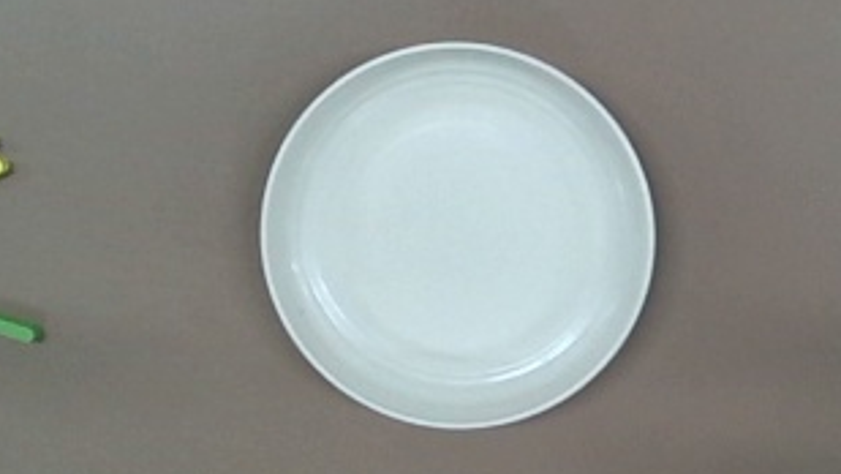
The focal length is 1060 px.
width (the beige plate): 0.20 m
